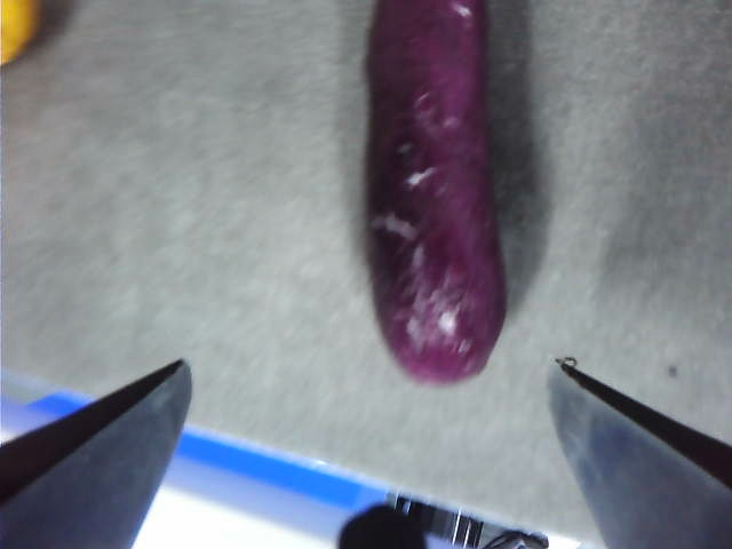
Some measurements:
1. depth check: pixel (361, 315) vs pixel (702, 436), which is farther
pixel (361, 315)
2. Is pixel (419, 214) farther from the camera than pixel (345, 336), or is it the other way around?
pixel (345, 336)
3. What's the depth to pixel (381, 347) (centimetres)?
18.9
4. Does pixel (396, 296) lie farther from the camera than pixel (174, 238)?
No.
